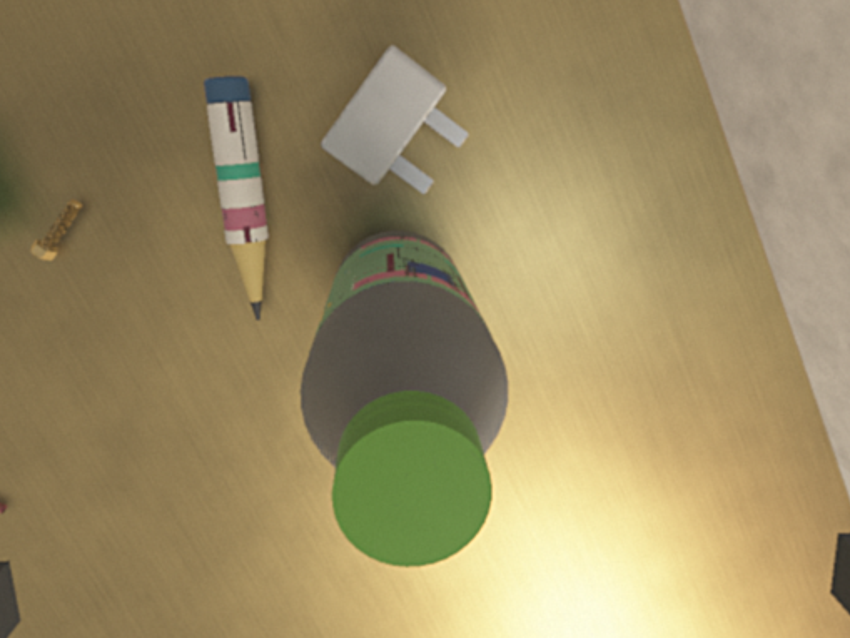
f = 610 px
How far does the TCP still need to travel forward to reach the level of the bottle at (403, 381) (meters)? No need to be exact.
0.05

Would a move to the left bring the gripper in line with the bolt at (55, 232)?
Yes.

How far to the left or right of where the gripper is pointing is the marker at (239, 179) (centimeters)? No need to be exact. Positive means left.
+7

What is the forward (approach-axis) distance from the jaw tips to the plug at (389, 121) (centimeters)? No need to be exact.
15

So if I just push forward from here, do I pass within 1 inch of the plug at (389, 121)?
No.

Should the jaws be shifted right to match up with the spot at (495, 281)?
Yes.

